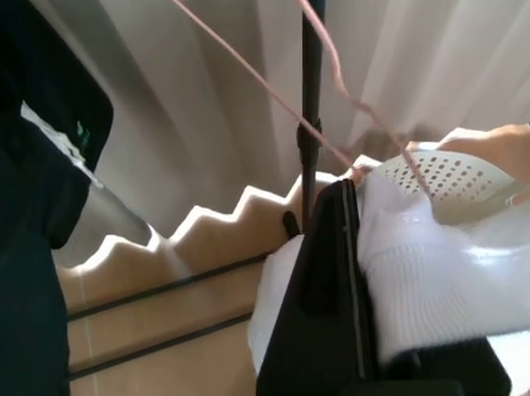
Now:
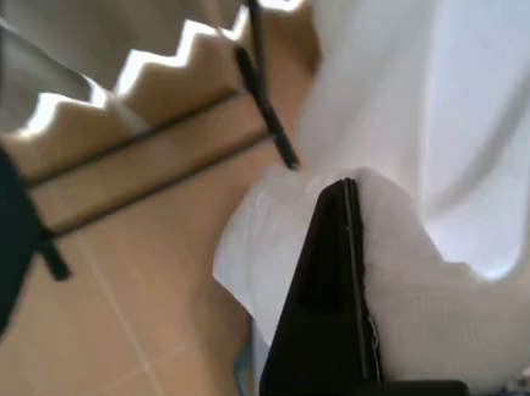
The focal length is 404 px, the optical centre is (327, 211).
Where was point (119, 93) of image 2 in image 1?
[172, 240]
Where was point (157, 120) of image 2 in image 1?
[200, 269]
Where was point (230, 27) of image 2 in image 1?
[284, 194]
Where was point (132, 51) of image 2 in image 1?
[195, 207]
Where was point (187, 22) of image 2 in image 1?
[247, 187]
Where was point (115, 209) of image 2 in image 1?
[138, 353]
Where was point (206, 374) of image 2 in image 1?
out of view
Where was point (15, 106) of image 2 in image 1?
[80, 245]
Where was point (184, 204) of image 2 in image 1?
[207, 357]
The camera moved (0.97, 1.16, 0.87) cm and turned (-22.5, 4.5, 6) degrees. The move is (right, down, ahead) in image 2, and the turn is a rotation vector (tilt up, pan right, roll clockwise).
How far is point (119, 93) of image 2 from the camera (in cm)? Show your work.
Match in image 1: (172, 240)
Lens distortion: small
Corrected for the turn = (172, 240) rotated by (22.5, -4.5, -6) degrees = (122, 95)
Disparity in x = 122 - 119 = 3 px, too small to triangulate
Estimated depth ≈ 120.7 cm
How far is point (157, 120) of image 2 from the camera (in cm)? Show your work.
Match in image 1: (200, 269)
Lens distortion: small
Corrected for the turn = (200, 269) rotated by (22.5, -4.5, -6) degrees = (160, 123)
Disparity in x = 160 - 157 = 3 px, too small to triangulate
Estimated depth ≈ 122.0 cm
